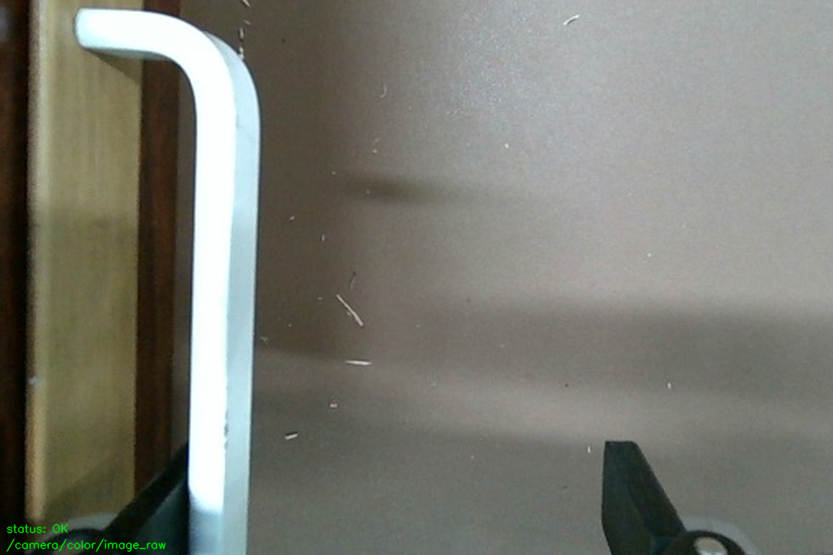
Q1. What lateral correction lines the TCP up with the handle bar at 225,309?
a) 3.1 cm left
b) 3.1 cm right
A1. a)

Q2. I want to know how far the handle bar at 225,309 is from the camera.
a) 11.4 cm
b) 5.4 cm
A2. a)

